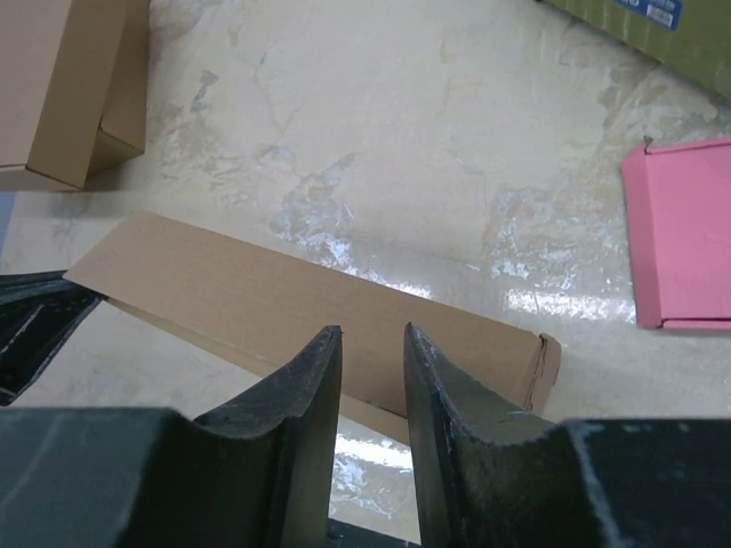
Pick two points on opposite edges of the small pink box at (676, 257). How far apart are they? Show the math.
Real size ≈ 12.7 cm
Edge pixels: (676, 145), (676, 328)
Size in the image = 328 − 145 = 183 px
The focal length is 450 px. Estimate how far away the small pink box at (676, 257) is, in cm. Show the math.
Depth = focal length × real size ÷ size in the image = 450 × 12.7 ÷ 183 = 31.2 cm
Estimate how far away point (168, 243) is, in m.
0.263
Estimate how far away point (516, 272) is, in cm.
36.3
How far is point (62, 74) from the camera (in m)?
0.477
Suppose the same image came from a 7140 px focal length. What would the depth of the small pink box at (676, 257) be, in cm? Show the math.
Depth = focal length × real size ÷ size in the image = 7140 × 12.7 ÷ 183 = 495.5 cm
